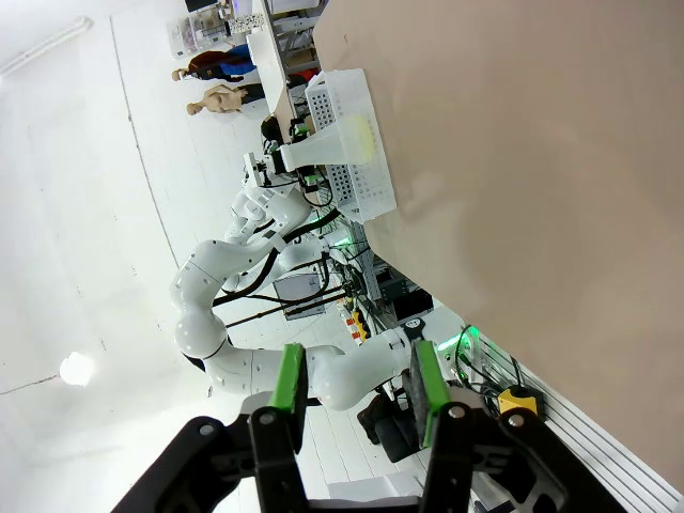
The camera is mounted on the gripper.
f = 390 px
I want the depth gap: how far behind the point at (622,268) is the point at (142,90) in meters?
3.71
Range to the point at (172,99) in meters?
4.13
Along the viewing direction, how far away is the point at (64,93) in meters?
3.54
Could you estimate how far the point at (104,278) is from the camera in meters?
4.18
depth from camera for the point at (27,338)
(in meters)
3.81
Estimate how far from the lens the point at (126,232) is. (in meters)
4.22
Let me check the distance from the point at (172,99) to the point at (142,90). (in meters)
0.42
